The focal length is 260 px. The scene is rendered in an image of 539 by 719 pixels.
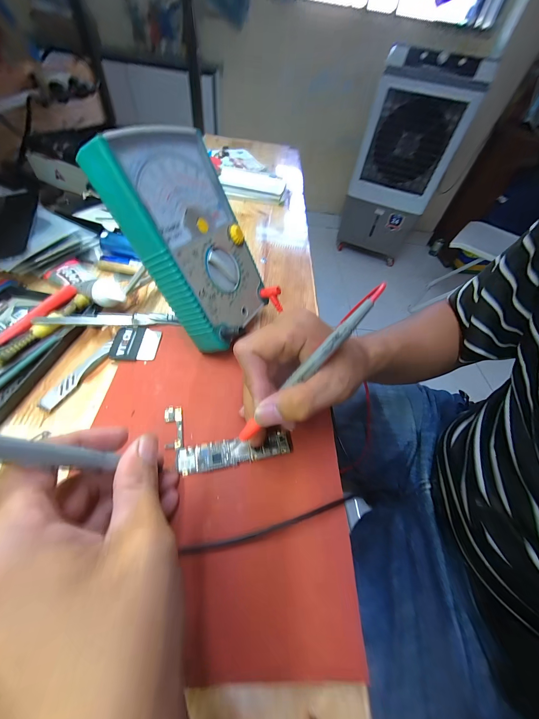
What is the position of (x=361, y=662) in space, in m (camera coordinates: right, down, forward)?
(0.050, 0.165, 0.140)

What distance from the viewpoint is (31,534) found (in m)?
0.091

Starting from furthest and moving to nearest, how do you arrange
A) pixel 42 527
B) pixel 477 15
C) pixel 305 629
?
1. pixel 477 15
2. pixel 305 629
3. pixel 42 527

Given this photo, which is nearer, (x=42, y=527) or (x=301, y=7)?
(x=42, y=527)

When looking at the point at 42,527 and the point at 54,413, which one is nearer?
the point at 42,527

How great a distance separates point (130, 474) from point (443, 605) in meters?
0.363

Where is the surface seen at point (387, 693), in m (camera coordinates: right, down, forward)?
(0.106, 0.300, 0.232)

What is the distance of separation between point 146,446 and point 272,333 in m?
0.100

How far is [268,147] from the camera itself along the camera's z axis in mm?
827

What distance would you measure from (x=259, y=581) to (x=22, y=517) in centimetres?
13.0

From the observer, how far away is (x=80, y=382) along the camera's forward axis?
0.749 feet

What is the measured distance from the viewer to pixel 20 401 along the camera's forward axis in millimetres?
213

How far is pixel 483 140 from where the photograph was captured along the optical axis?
174.1 cm

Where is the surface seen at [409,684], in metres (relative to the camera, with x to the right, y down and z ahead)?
(0.130, 0.300, 0.238)

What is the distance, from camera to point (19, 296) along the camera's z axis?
0.934 ft

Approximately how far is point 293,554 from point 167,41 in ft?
7.496

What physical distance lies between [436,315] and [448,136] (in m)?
1.692

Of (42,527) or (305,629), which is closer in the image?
(42,527)

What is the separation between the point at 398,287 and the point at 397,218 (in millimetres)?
536

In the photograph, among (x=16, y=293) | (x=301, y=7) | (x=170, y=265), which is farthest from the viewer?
(x=301, y=7)

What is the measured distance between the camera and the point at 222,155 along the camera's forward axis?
65.5 centimetres

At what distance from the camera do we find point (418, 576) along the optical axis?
0.298m

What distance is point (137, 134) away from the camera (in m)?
0.176
